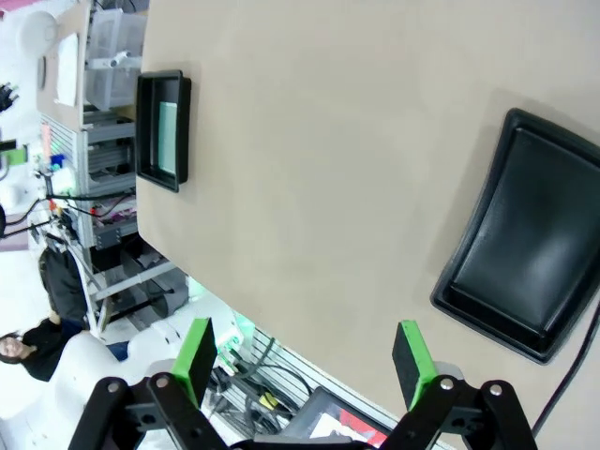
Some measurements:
(1) Estimate the distance that separates pixel (547,25) and pixel (262,231). Report lengths in mm.
Solution: Best guess: 405 millimeters.
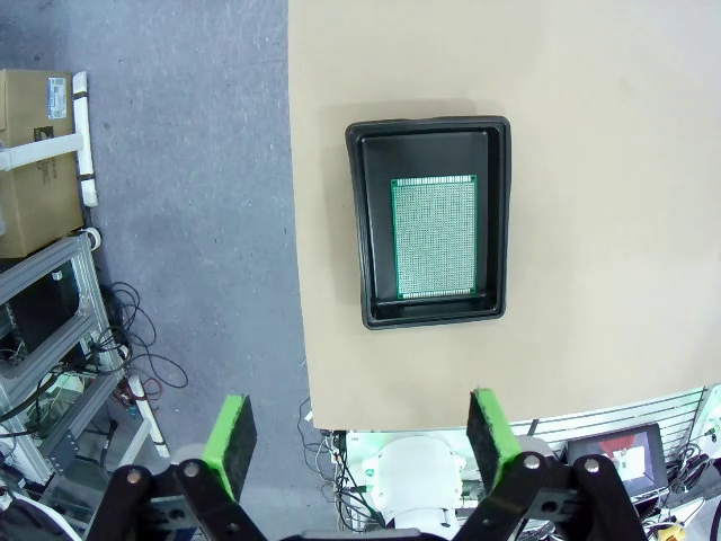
(2) Estimate the distance that separates pixel (480,277) and pixel (107,175). Report lengths in mm.
Solution: Best guess: 1351 millimeters.
